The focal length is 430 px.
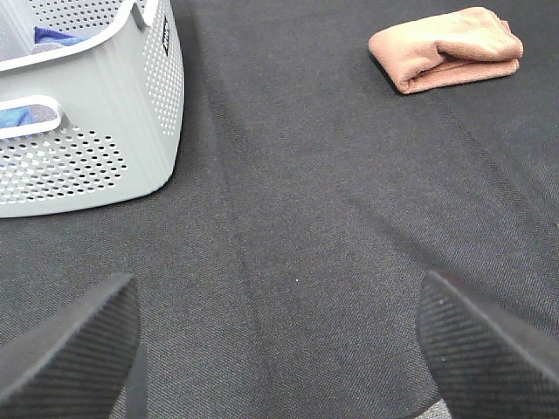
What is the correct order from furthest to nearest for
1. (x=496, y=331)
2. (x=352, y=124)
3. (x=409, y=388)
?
(x=352, y=124) > (x=409, y=388) > (x=496, y=331)

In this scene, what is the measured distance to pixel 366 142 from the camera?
0.49 m

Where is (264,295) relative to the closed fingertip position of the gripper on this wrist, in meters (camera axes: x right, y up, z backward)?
(-0.012, -0.061, -0.261)

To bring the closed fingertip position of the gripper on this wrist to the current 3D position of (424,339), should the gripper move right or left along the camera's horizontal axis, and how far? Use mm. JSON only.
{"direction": "right", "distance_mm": 40}

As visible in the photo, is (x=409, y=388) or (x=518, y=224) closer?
(x=409, y=388)

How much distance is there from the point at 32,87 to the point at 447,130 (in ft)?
1.36

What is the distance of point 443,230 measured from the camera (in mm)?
410

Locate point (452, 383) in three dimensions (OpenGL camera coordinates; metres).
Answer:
(0.041, -0.046, -0.102)

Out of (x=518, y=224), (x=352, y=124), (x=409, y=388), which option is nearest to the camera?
(x=409, y=388)

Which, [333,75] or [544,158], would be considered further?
[333,75]

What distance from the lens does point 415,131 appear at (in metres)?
0.50

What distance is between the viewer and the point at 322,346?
34.9 cm

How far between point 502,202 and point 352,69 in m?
0.27

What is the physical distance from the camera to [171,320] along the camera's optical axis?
37.3 cm

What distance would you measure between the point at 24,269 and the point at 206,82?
318 millimetres

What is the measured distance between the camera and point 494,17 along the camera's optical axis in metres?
0.56

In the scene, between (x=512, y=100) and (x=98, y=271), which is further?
(x=512, y=100)

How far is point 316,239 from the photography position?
41.5 centimetres

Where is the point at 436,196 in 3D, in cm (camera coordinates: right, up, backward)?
(16.0, -0.6, -43.7)

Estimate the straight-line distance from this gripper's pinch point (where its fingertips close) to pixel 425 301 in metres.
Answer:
0.04

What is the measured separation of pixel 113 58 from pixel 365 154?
0.899 feet

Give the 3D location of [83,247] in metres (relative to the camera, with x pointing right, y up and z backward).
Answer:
(-0.193, -0.057, -0.431)

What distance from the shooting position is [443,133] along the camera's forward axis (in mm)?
494

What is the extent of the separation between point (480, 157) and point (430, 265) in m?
0.15

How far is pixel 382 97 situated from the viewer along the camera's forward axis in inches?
21.38

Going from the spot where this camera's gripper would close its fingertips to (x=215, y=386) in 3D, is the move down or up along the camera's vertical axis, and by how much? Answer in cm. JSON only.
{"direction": "down", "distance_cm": 12.0}

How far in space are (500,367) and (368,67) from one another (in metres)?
0.55
